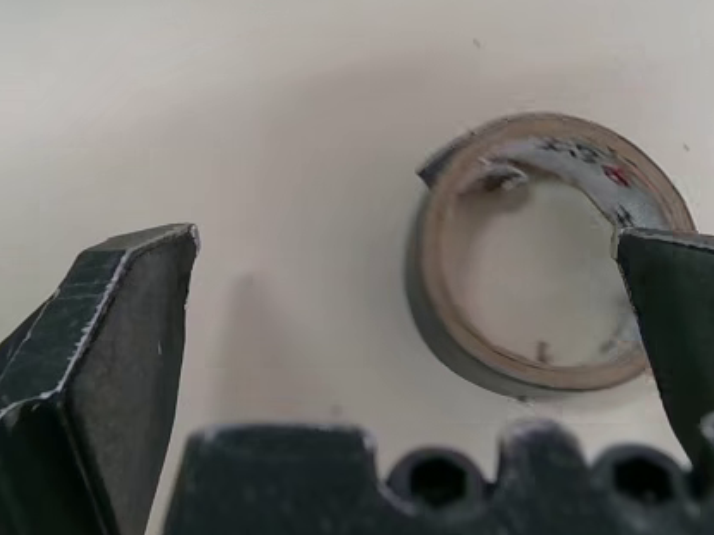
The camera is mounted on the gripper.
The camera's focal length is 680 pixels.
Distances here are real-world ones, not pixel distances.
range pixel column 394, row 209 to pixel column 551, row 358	3.9 cm
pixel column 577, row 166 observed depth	12.2 cm
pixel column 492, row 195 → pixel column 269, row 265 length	4.4 cm
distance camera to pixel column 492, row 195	12.7 cm
